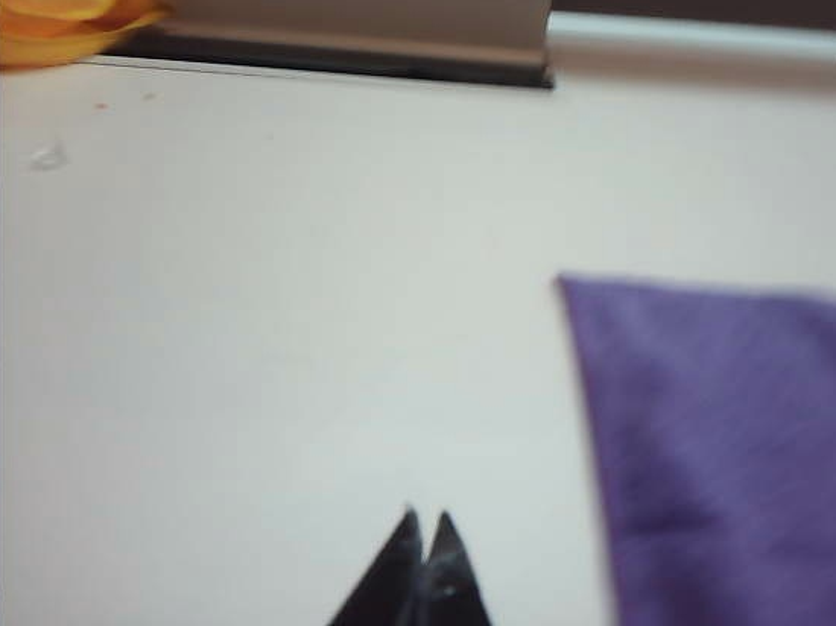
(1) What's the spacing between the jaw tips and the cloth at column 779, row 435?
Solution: 22.1 cm.
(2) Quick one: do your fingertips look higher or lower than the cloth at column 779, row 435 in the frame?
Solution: Lower.
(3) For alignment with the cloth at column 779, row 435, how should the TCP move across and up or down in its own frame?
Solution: 12.2 cm right; 11.5 cm down.
